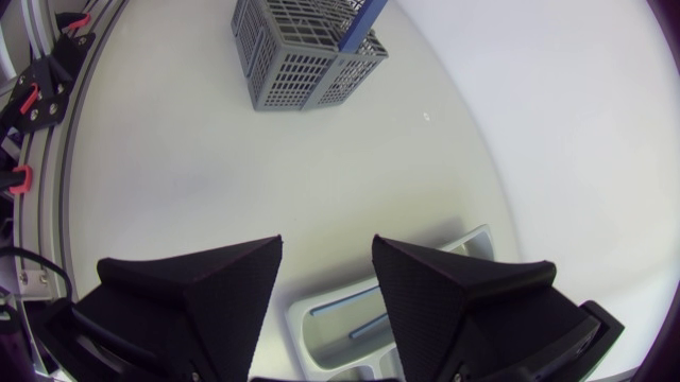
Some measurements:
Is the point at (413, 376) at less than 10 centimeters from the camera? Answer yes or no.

Yes

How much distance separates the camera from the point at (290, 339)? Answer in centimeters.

21 centimeters

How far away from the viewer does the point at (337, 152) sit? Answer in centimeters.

33 centimeters

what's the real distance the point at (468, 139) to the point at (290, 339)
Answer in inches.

23 inches

